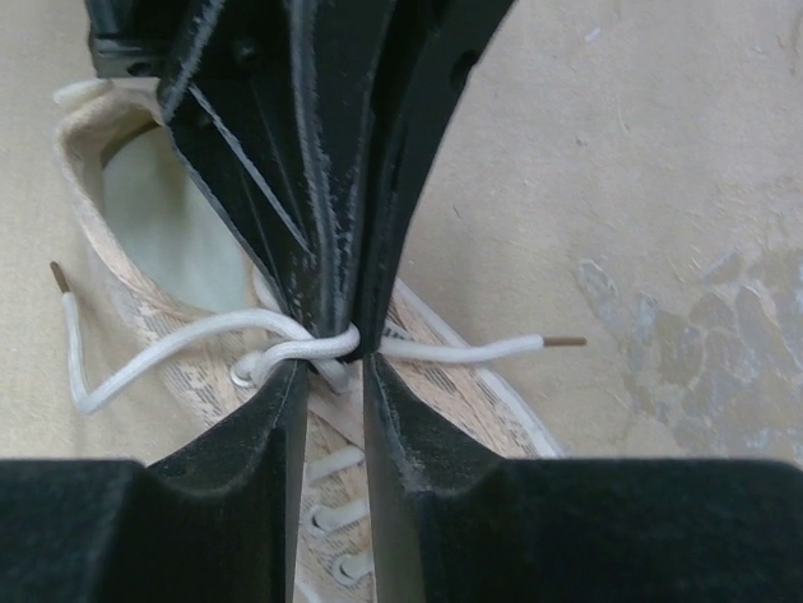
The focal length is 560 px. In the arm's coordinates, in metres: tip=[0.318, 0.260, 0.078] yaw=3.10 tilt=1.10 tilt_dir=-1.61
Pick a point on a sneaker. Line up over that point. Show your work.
Sneaker: pixel (210, 323)
Where the gripper would land: (333, 362)
Offset right in the picture ~ -0.032 m
Offset up in the picture ~ 0.011 m
Picture right, in the arm's axes = (cos(yaw), sin(yaw)) = (cos(3.10), sin(3.10)) = (-0.999, 0.042)
Picture up, in the arm's axes = (-sin(yaw), cos(yaw)) = (-0.042, -0.999)
Move = offset right * picture right + offset up * picture up = -0.032 * (-0.999, 0.042) + 0.011 * (-0.042, -0.999) = (0.032, -0.012) m
Target = tip + move = (0.318, 0.260) + (0.032, -0.012) = (0.350, 0.248) m
Length of the move = sqrt(0.032**2 + (-0.012)**2) = 0.034 m
Already lined up (within 0.02 m)? 0.034 >= 0.02, so no
